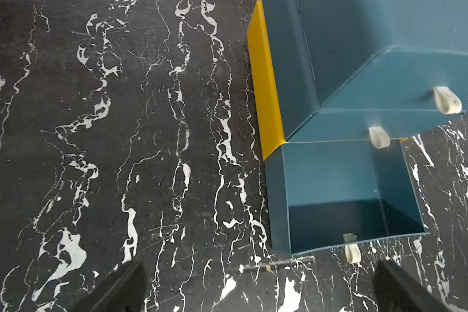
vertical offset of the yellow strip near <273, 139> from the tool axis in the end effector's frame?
1.8 inches down.
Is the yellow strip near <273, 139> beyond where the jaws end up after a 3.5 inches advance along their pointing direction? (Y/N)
Y.
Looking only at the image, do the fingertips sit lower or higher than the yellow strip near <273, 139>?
Lower.
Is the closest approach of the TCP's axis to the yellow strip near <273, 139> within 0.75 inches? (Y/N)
N.
